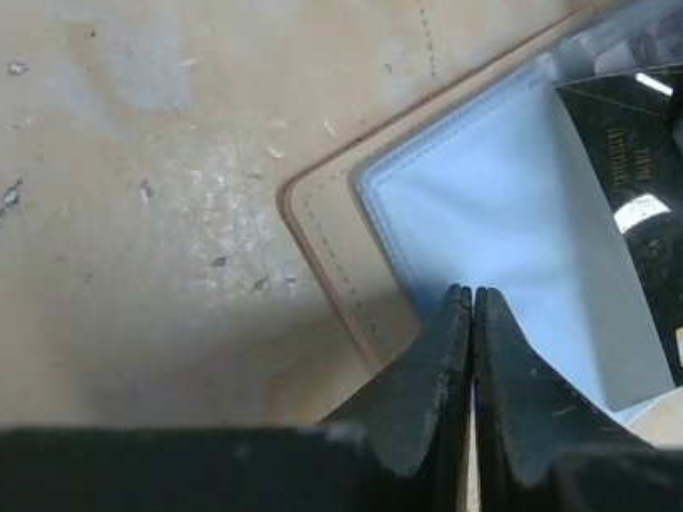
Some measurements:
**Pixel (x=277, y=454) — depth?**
0.034 m

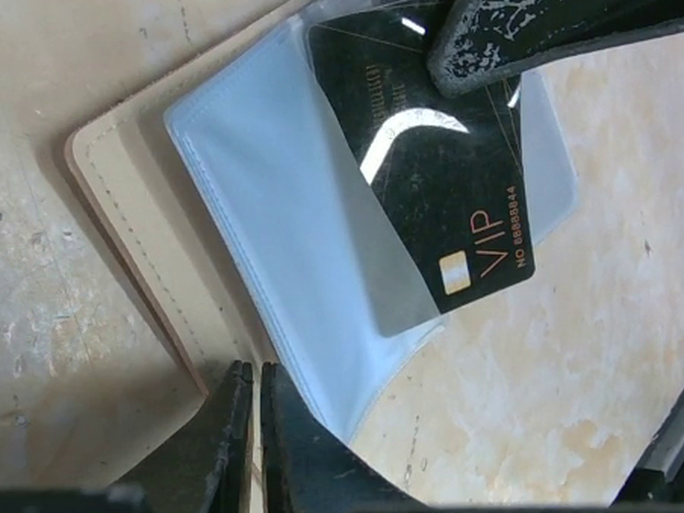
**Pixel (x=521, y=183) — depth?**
0.188 m

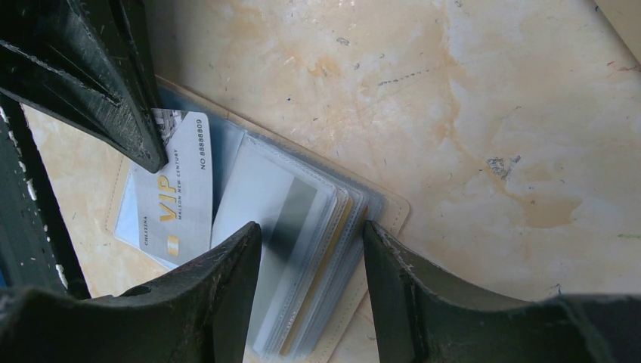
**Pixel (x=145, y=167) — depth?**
0.166 m

